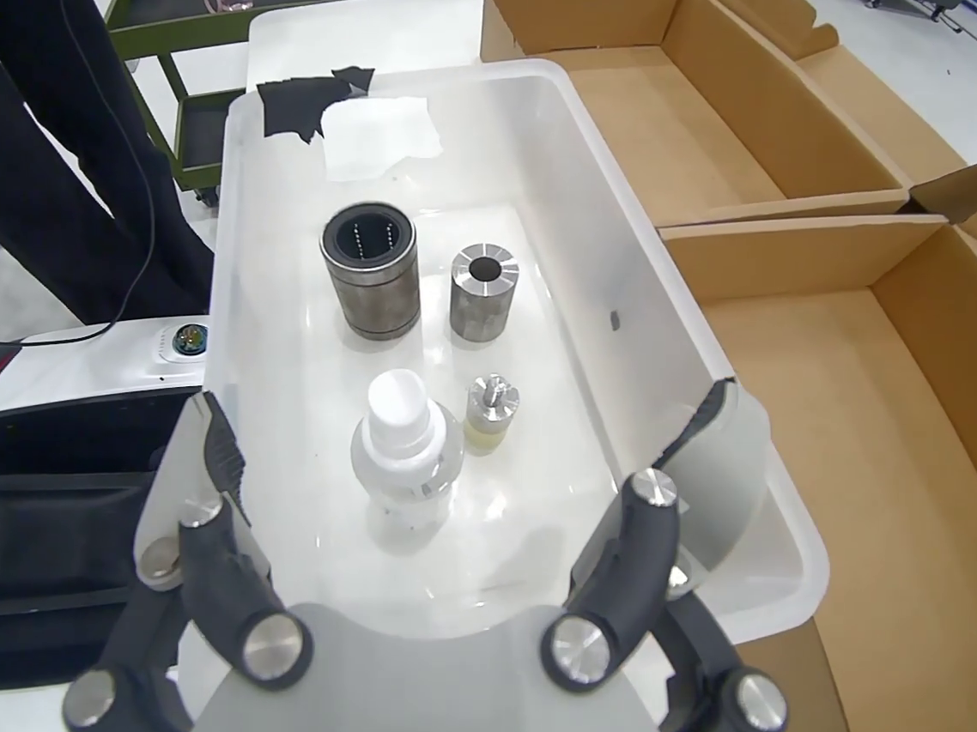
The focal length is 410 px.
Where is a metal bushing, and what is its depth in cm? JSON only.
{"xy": [361, 280], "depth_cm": 20.9}
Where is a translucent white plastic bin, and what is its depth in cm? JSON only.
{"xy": [499, 154], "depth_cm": 28.1}
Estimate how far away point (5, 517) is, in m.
0.451
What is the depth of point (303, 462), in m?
0.231
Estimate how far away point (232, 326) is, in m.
0.165
